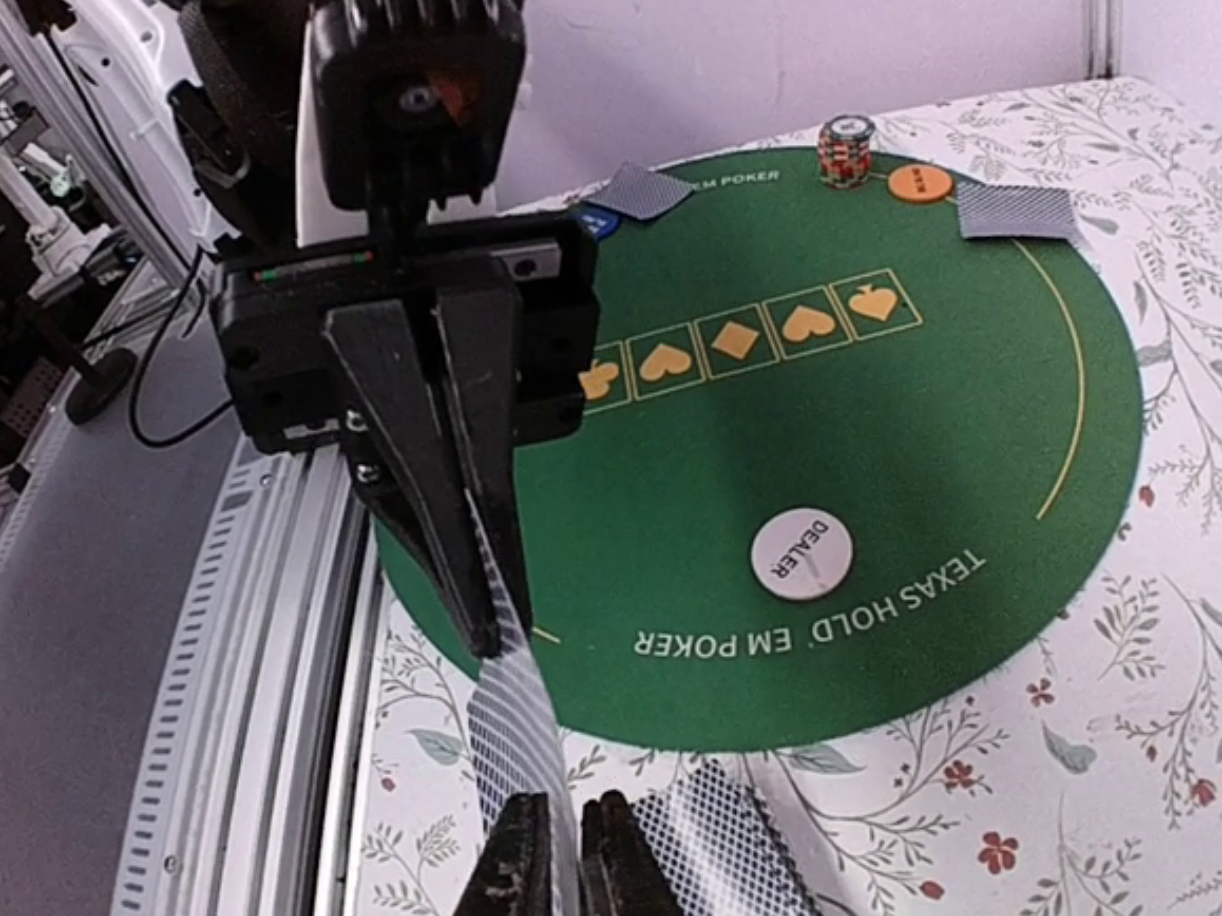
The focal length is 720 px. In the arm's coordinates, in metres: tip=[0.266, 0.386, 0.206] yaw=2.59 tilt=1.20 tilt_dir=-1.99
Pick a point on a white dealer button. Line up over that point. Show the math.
White dealer button: at (800, 554)
Spot straight below the gripper: (718, 911)
Offset right in the image ≈ 0.054 m
Offset up in the image ≈ 0.152 m
Image right, in the arm's axes = (cos(yaw), sin(yaw)) = (cos(2.59), sin(2.59)) = (-0.852, 0.524)
Image up, in the arm's axes = (-sin(yaw), cos(yaw)) = (-0.524, -0.852)
Move = offset right × image right + offset up × image up = 0.054 × (-0.852, 0.524) + 0.152 × (-0.524, -0.852) = (-0.126, -0.101) m
Target = tip + move = (0.266, 0.386) + (-0.126, -0.101) = (0.140, 0.285) m
Distance to move = √((-0.126)² + (-0.101)²) = 0.161 m
Already lined up (within 0.02 m)? 0.161 ≥ 0.02, so no
